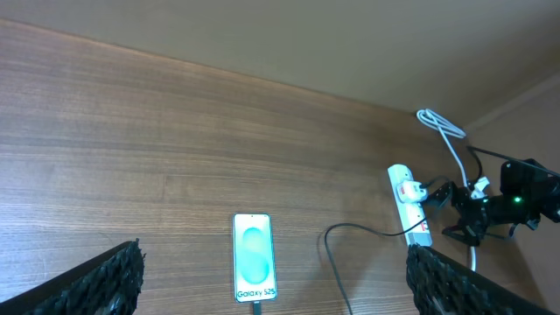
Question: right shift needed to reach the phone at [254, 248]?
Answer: no

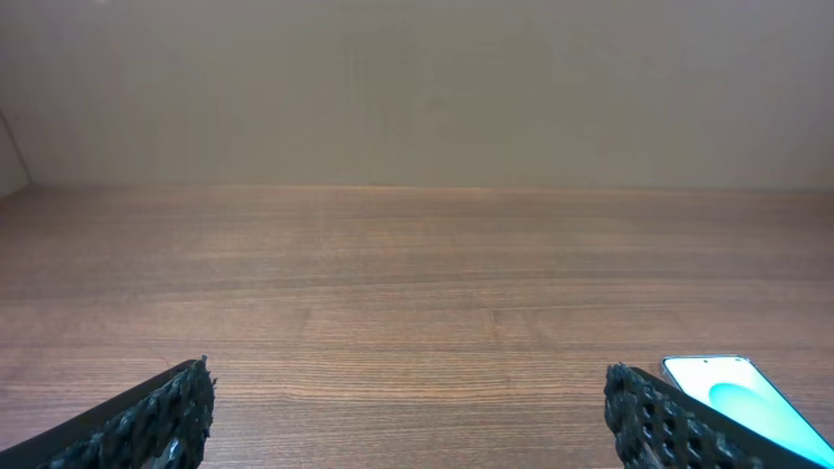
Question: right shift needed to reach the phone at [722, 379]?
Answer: yes

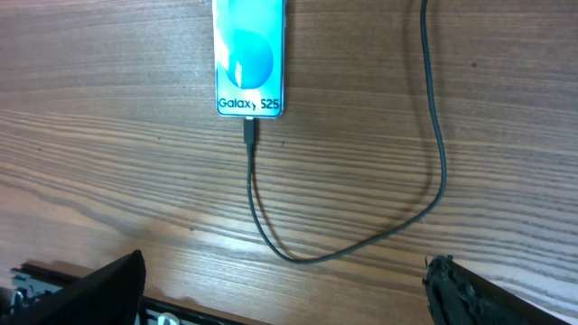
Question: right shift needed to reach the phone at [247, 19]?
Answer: no

